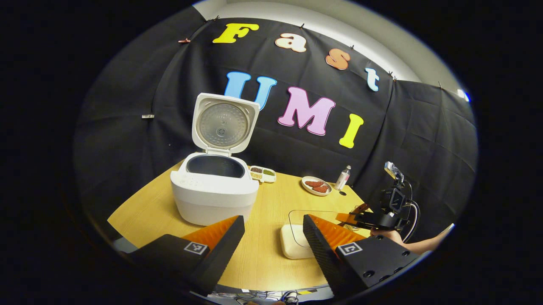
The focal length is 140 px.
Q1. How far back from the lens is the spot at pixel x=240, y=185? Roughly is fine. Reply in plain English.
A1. Estimated at 0.32 metres.

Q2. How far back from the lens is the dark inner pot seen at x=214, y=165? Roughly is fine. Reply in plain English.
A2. Estimated at 0.50 metres.

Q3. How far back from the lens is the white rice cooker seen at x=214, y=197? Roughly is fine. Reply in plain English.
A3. Estimated at 0.27 metres.

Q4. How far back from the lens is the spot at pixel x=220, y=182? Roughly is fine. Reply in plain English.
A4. Estimated at 0.30 metres.

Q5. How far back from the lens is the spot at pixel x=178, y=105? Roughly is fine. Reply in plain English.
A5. Estimated at 0.70 metres.

